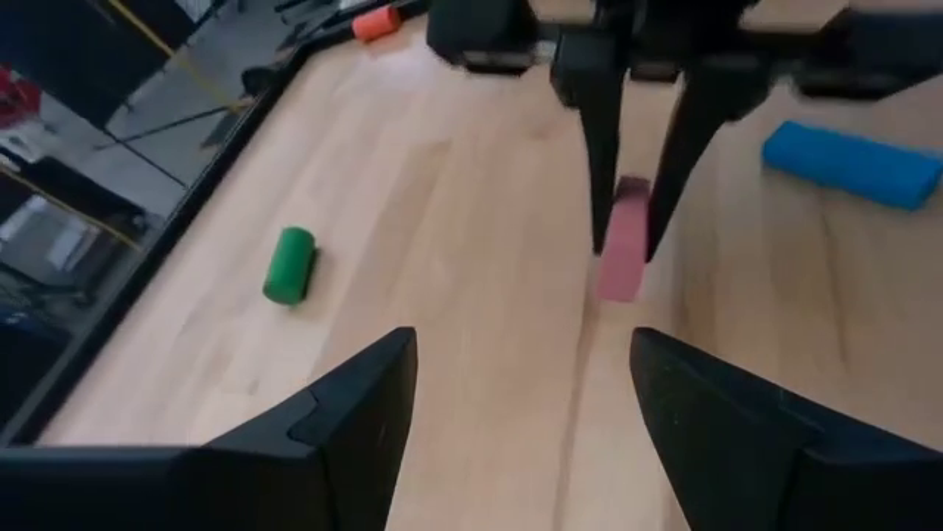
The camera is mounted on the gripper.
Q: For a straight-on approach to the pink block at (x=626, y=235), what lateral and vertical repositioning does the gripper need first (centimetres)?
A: right by 4.7, then up by 0.7
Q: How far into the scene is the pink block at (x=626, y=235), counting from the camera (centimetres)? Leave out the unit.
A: 18.0
